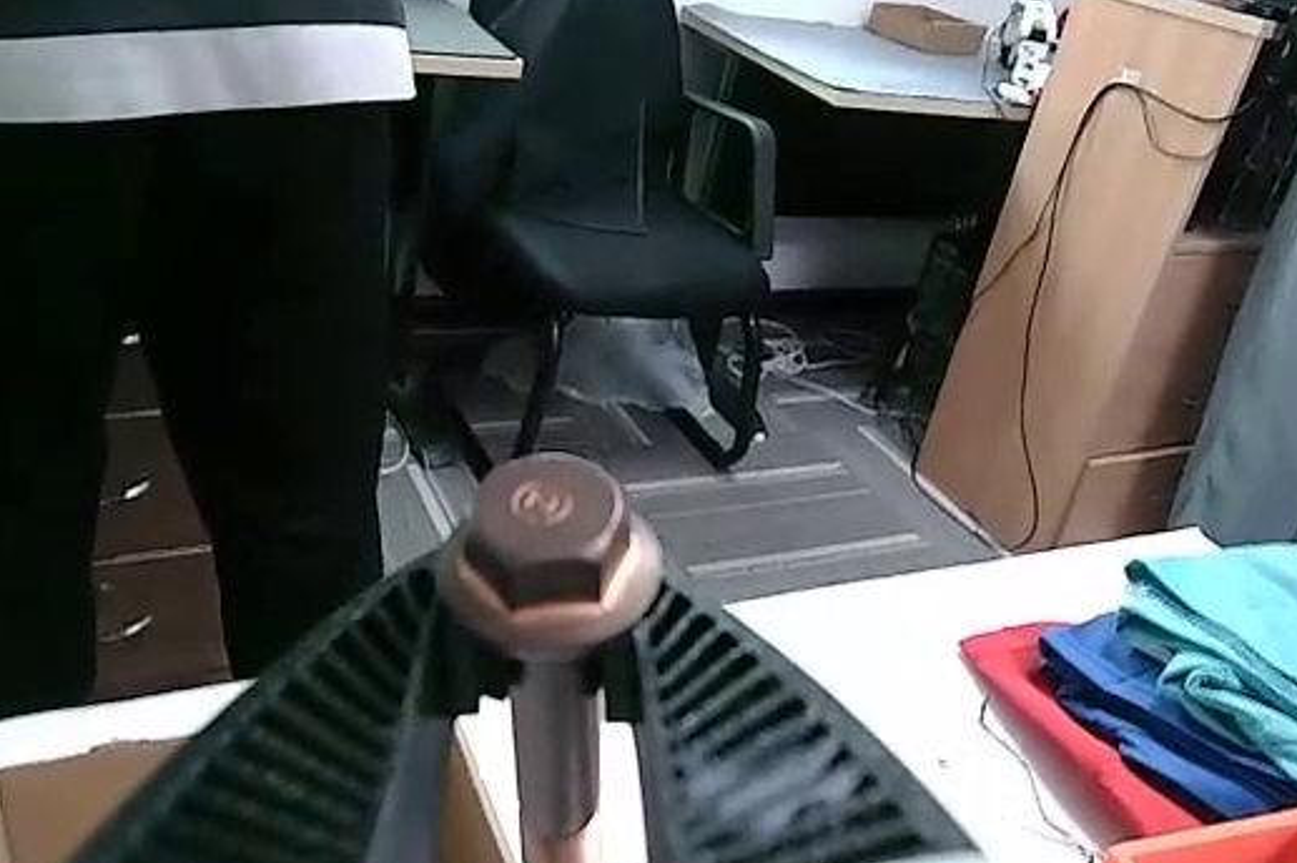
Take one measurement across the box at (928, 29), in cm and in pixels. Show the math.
Physical size ≈ 21.2 cm
Opposite edges: (872, 10), (981, 47)
Size in the image = sqrt((981 - 872)^2 + (47 - 10)^2) = 115 px
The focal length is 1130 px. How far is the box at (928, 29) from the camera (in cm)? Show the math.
Distance = focal length * physical size / size in the image = 1130 * 21.2 / 115 = 208.3 cm
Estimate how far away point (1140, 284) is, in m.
1.637
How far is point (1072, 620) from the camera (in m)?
0.598
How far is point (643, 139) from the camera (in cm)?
189.4
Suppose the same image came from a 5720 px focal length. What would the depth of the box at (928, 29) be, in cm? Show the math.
Distance = focal length * physical size / size in the image = 5720 * 21.2 / 115 = 1054.5 cm
